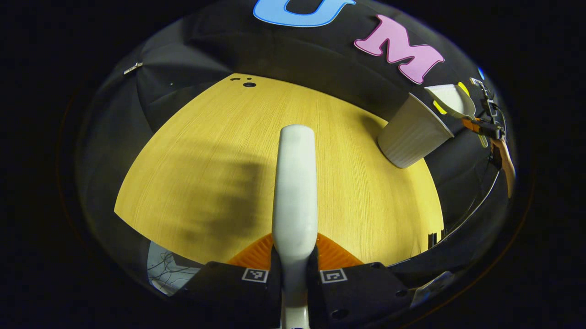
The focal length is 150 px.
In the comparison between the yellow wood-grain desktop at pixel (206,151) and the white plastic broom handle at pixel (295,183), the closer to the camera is the white plastic broom handle.
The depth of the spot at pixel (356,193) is 0.308 meters.
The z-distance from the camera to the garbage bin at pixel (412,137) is 0.312 meters.
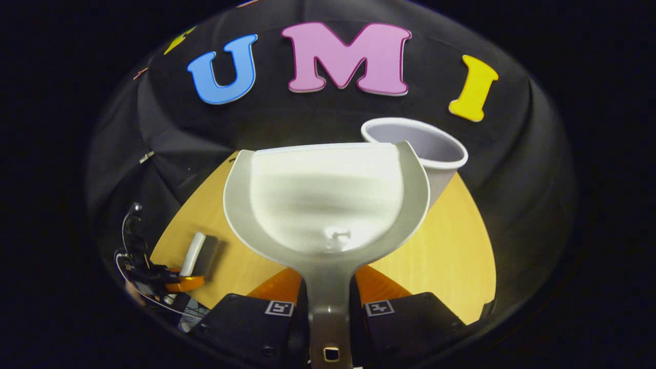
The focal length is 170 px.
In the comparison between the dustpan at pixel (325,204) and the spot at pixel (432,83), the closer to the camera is the dustpan at pixel (325,204).
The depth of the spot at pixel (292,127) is 0.534 meters.
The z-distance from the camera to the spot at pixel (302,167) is 0.181 meters.
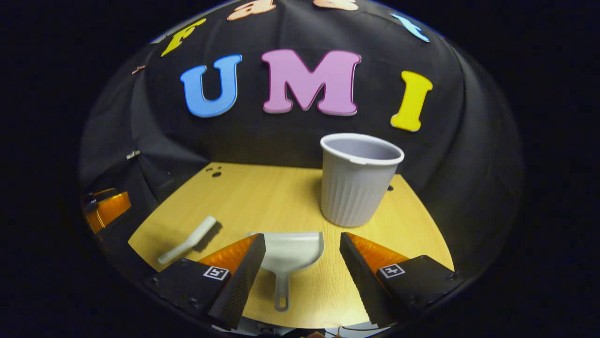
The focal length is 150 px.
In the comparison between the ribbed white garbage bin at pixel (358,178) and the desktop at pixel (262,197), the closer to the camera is the ribbed white garbage bin.
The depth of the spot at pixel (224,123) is 0.554 meters.
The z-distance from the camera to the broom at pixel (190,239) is 0.266 meters.
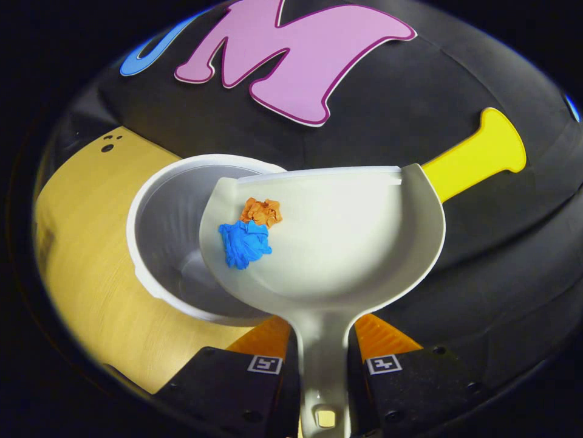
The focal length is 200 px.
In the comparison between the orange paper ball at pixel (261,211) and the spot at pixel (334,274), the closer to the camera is the spot at pixel (334,274).
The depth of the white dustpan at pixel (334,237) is 0.158 meters.
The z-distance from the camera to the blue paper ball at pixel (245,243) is 0.167 meters.
